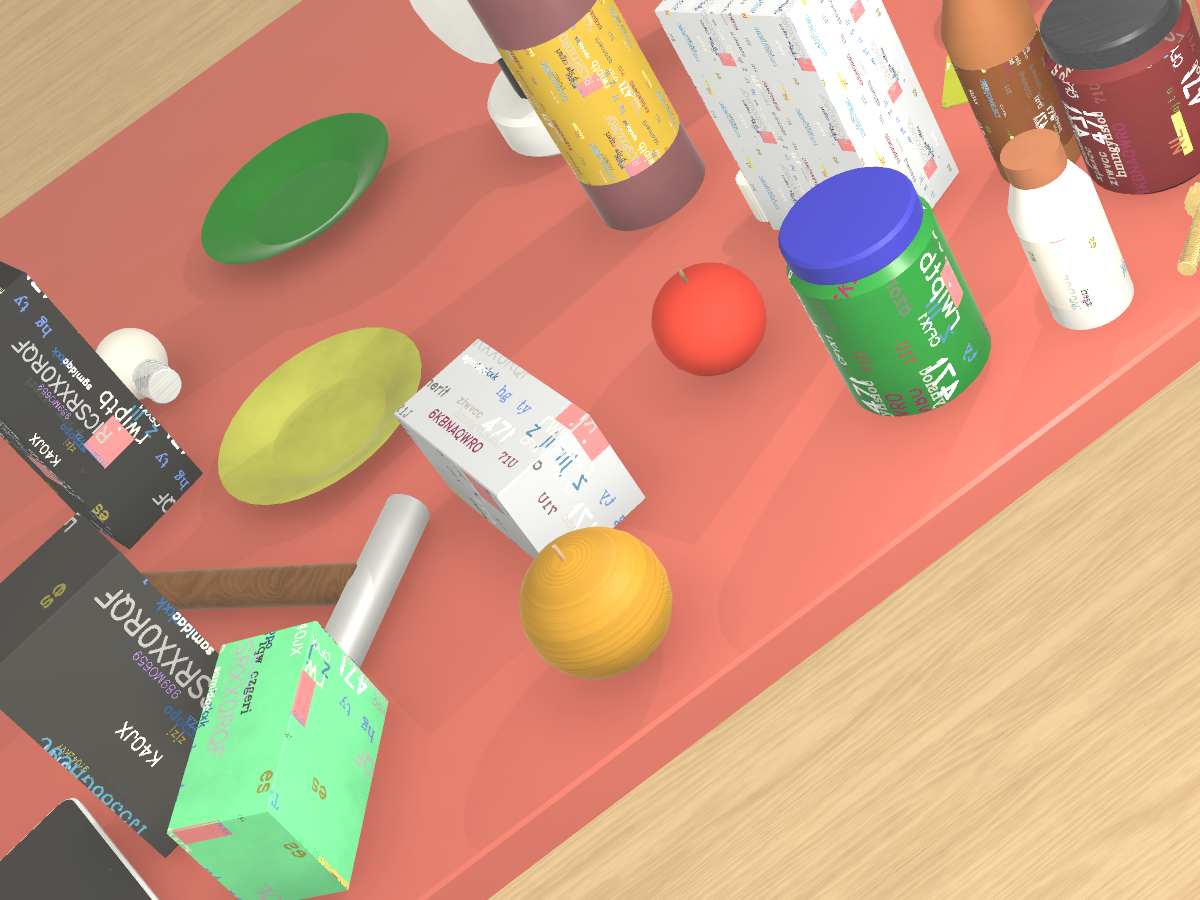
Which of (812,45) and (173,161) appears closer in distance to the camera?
(812,45)

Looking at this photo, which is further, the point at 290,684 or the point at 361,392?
the point at 361,392

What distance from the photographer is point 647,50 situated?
55.55 inches

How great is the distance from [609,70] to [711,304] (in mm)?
190

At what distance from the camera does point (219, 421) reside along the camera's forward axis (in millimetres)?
1341

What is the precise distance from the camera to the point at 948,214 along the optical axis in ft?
3.709

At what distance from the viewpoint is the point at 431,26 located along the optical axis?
1.347m

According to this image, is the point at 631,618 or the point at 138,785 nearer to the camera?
the point at 631,618

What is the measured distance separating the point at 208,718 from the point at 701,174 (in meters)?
0.485

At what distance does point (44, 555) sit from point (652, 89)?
0.469 meters

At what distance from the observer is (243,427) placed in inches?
51.00

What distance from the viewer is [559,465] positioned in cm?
104.4

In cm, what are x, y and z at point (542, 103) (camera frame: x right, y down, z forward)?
(-3.5, -21.2, 120.6)

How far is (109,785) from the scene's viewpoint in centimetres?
103.2

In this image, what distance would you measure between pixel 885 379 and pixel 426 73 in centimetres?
65.8

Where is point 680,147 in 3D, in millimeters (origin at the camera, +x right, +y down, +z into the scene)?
(51, -191, 1246)

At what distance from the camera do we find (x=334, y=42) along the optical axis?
65.27 inches
